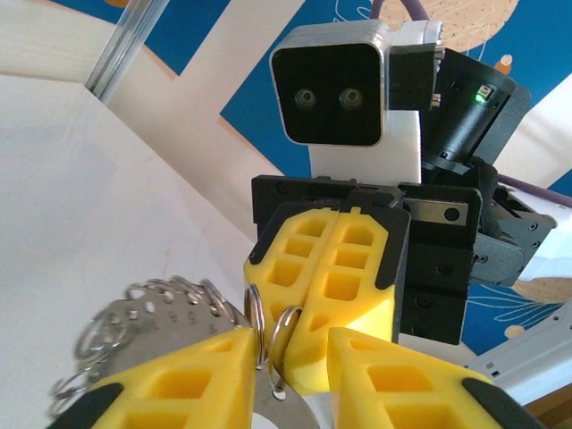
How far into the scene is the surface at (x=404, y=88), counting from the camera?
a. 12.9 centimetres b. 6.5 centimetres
a.
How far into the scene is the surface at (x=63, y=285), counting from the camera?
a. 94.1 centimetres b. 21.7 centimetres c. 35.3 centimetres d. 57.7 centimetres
c.
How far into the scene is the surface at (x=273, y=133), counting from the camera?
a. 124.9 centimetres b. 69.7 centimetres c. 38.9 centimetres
b.
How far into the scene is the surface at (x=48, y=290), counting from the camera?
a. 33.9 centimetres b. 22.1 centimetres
a.
